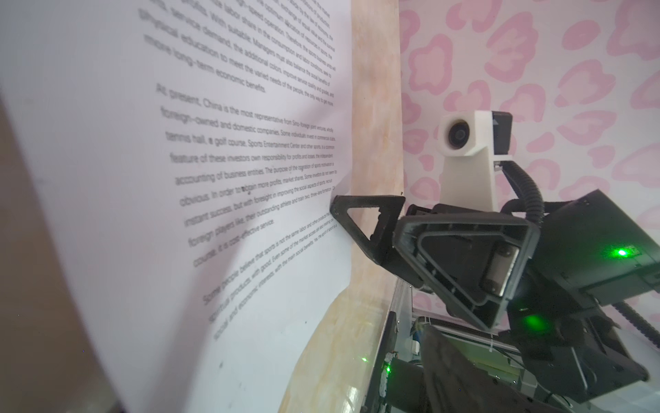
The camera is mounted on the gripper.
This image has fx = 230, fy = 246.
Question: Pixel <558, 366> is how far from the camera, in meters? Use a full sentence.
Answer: Along the camera's viewing axis, pixel <558, 366> is 0.193 m out.

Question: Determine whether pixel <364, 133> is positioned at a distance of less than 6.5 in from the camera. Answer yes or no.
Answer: No.

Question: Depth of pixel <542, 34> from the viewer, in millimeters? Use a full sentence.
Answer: Along the camera's viewing axis, pixel <542, 34> is 349 mm out.

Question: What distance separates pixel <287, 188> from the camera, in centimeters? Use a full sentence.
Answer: The z-distance from the camera to pixel <287, 188> is 14.1 cm.

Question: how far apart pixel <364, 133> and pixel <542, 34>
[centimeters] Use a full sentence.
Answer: Taking depth into account, pixel <364, 133> and pixel <542, 34> are 34.3 cm apart.

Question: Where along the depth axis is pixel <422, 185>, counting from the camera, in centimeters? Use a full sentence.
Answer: Measured from the camera, pixel <422, 185> is 53.9 cm away.

